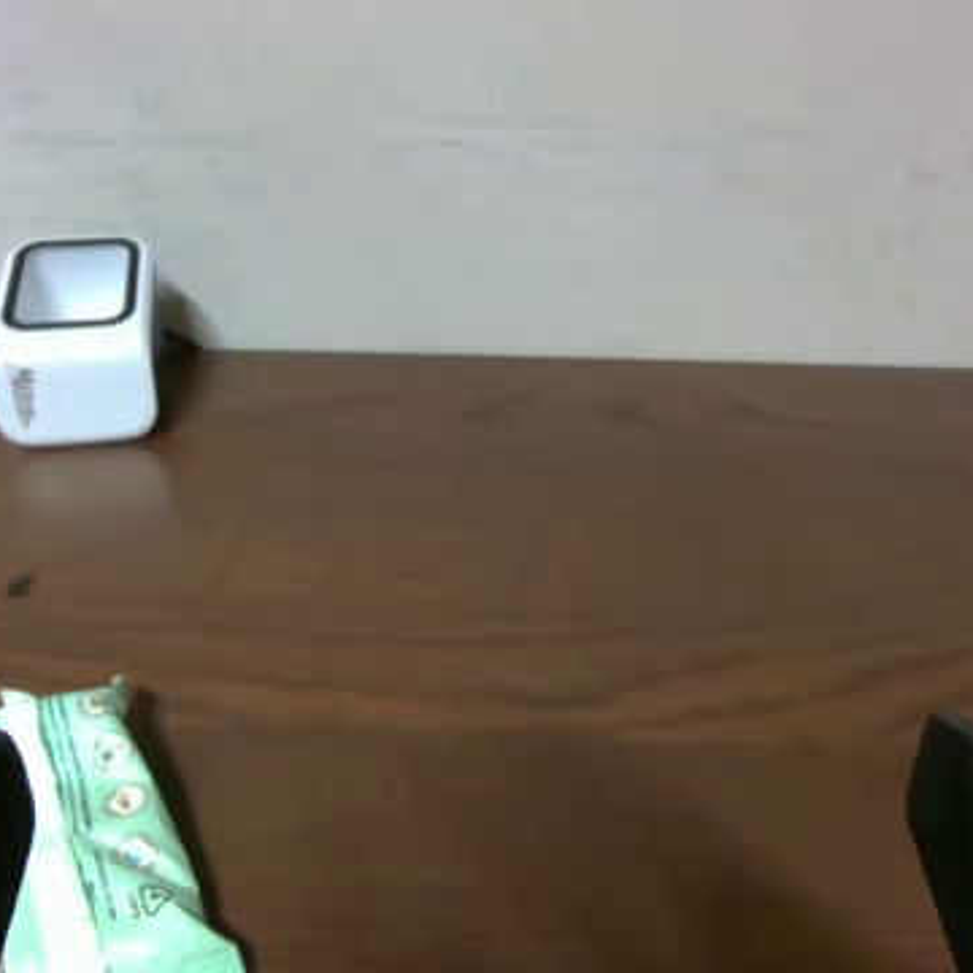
How far must you still advance to be level with the packet at (x=112, y=909), in meters? Answer in JSON. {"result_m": 0.092}
alignment move for the packet at (x=112, y=909), in meters? Answer in JSON. Count right and up as positive. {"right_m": -0.092, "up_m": -0.129}
